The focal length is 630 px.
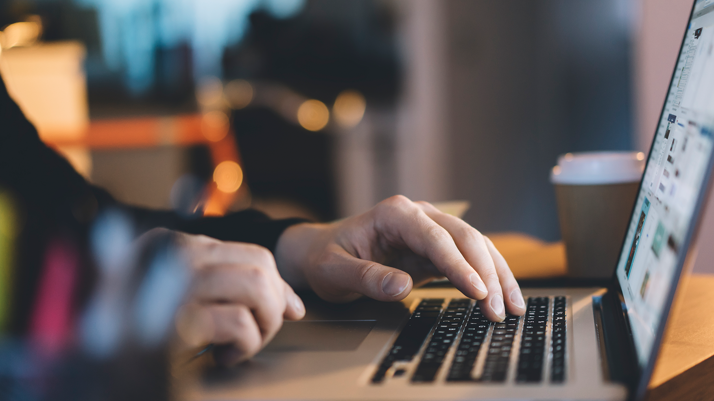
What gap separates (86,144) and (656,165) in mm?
2172

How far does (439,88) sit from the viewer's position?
143 inches

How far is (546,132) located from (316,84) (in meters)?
1.44

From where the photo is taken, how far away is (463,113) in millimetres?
3638

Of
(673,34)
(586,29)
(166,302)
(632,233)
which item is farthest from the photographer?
(586,29)

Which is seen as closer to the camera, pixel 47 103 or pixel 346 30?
pixel 47 103

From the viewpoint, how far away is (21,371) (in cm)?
28

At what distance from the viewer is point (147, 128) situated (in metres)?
2.68

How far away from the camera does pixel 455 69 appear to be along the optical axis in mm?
3610

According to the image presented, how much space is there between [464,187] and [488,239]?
3105mm

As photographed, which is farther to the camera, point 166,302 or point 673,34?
point 673,34

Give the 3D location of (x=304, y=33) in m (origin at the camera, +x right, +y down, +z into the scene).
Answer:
(-0.33, -1.06, 3.98)

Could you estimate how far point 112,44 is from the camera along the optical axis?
385cm

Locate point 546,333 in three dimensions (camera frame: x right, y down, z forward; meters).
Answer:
(0.15, 0.10, 0.49)

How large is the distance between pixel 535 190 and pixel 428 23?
1215mm

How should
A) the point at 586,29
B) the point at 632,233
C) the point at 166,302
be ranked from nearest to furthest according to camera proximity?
the point at 166,302 → the point at 632,233 → the point at 586,29

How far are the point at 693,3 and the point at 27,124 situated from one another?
0.84m

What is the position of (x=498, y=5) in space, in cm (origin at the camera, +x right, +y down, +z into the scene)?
(83, -115, 366)

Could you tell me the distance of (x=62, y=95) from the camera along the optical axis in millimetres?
2513

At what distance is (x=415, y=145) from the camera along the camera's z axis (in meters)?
3.79

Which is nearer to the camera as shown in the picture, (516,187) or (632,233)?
(632,233)

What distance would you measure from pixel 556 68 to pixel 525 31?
313 millimetres

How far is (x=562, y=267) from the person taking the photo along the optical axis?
84 centimetres
